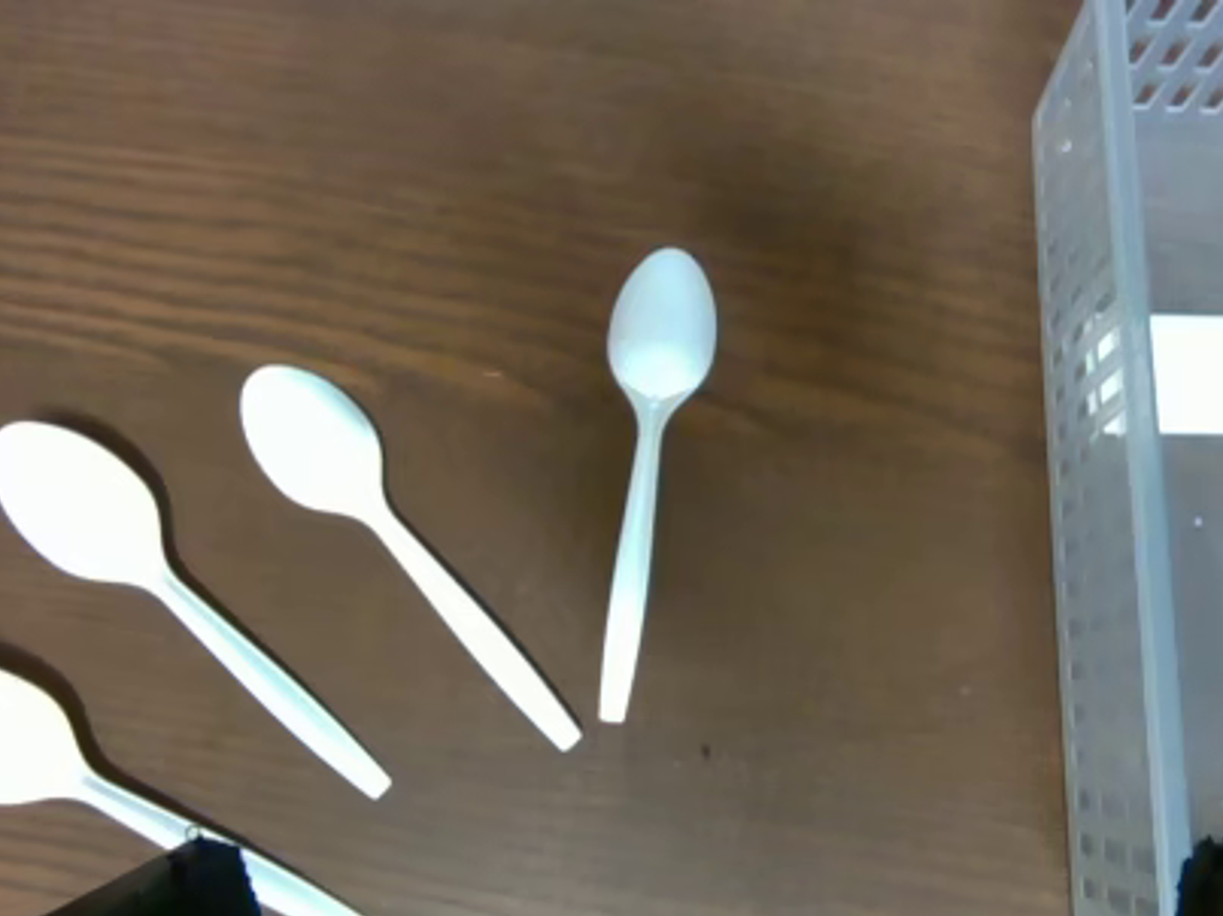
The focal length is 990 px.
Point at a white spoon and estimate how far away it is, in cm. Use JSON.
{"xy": [74, 498], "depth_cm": 31.9}
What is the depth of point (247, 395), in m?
0.335
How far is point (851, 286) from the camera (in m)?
0.357
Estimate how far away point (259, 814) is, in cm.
31.0
